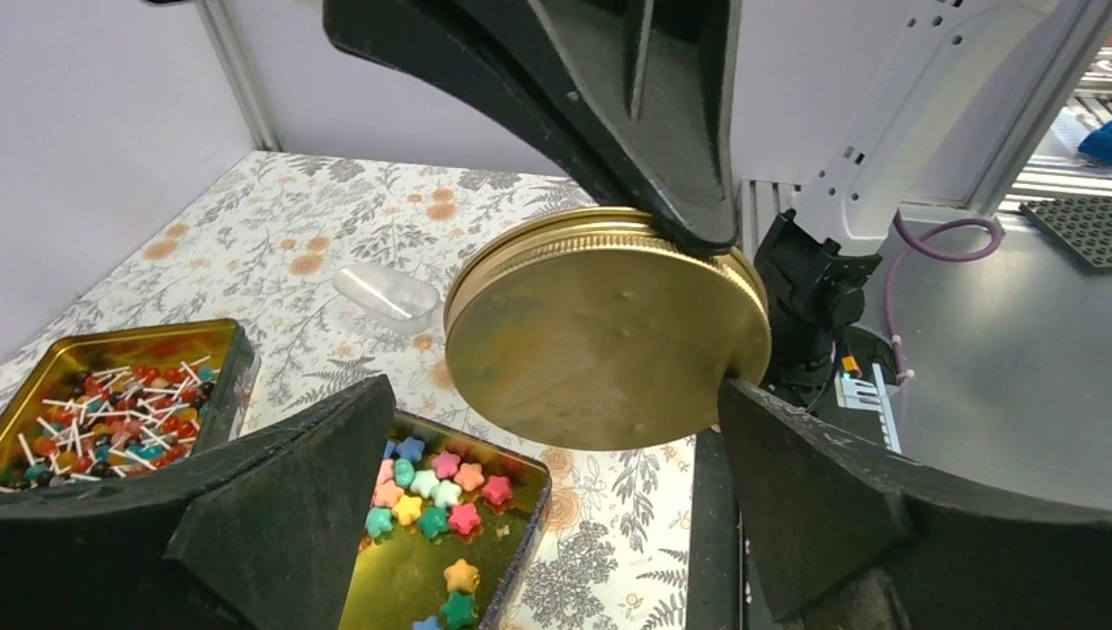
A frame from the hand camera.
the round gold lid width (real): 2.9 inches
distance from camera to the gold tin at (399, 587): 16.0 inches
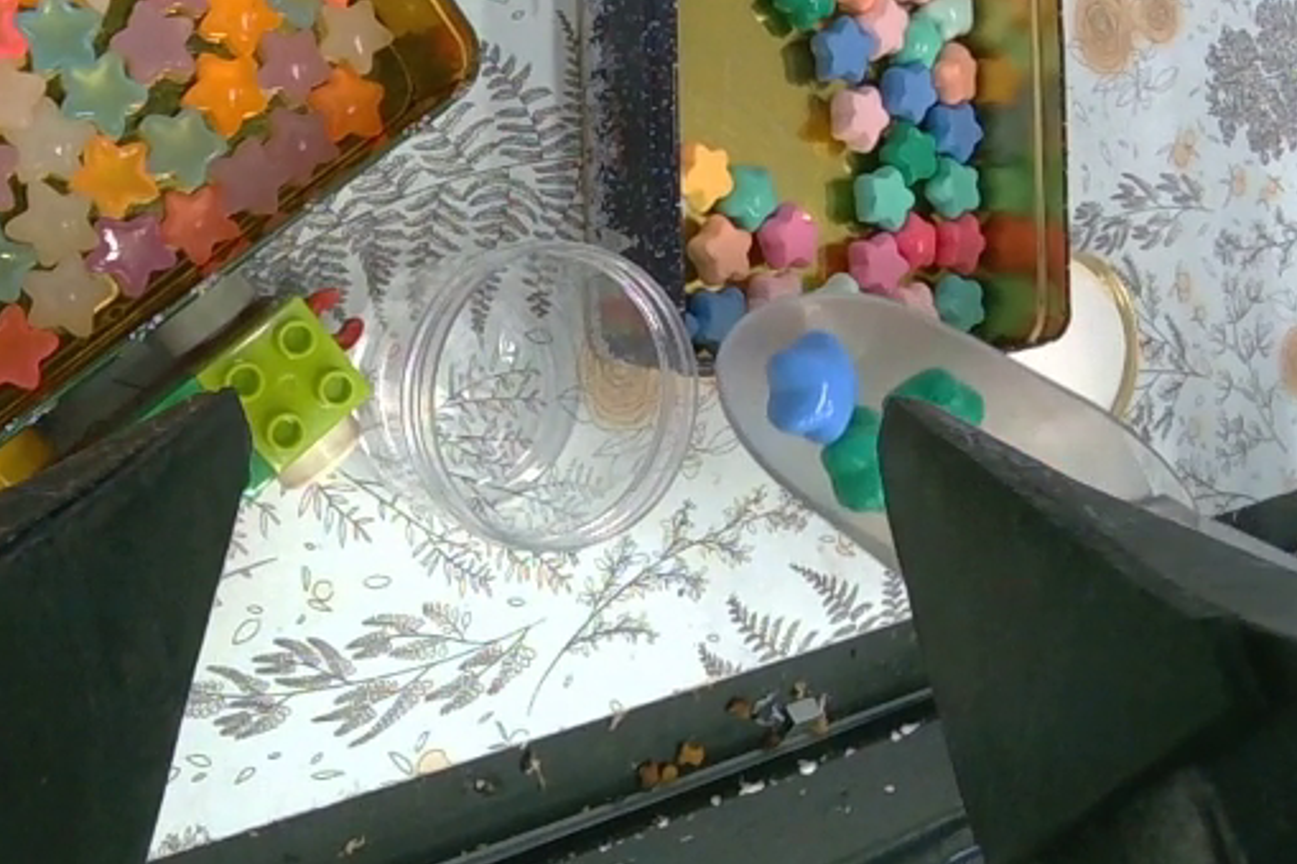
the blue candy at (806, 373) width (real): 0.7 inches
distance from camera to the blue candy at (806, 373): 9.0 inches
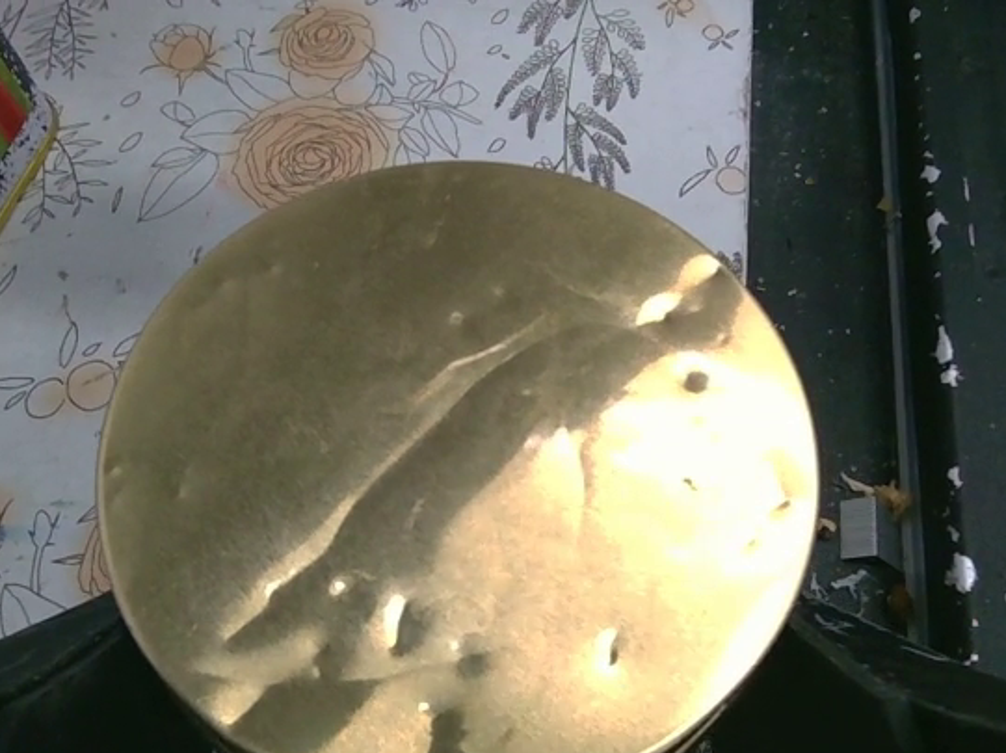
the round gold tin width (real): 3.1 inches
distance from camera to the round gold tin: 3.5 inches
